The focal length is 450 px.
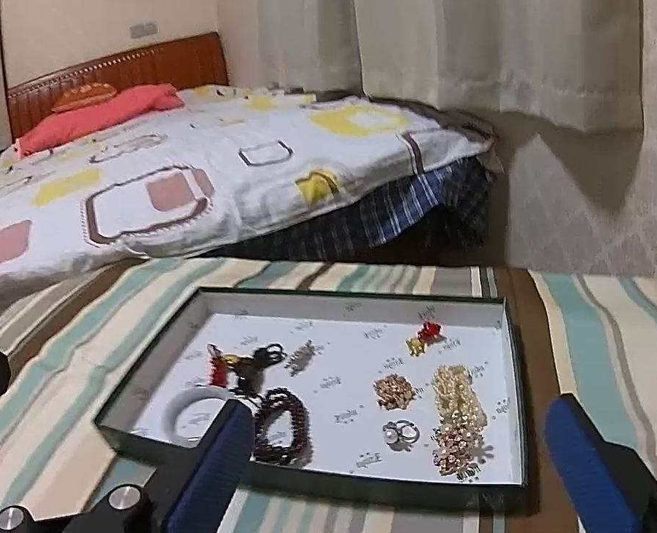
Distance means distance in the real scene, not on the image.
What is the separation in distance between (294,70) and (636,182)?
1212mm

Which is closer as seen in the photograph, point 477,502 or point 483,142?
point 477,502

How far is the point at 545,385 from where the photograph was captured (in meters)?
0.34

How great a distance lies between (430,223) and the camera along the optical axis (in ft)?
3.57

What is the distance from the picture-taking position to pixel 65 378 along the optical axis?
423 mm

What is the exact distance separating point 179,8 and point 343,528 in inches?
116.55

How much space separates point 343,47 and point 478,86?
1.914ft

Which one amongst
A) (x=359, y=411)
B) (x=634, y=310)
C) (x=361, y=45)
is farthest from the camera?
(x=361, y=45)

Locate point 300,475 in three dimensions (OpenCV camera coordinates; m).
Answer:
(-0.021, 0.133, 0.267)

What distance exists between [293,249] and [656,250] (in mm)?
741

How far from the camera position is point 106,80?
2.27 meters

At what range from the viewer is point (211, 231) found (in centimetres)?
79.0

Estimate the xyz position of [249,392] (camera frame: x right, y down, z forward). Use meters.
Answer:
(-0.072, 0.109, 0.379)

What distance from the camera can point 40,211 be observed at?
2.683 feet

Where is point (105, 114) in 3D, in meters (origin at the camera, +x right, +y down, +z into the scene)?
(-1.136, -0.757, 1.954)

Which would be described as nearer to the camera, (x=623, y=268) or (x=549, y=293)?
(x=549, y=293)

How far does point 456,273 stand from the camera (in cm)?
54.8

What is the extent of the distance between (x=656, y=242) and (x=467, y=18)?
62.7 centimetres

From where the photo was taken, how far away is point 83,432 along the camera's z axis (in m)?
0.35

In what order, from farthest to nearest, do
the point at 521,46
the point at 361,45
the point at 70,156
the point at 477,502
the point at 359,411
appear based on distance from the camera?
the point at 70,156
the point at 361,45
the point at 521,46
the point at 359,411
the point at 477,502

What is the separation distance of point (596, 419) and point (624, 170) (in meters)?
0.66

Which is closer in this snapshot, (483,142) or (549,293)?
(549,293)

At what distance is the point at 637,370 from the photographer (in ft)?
1.08
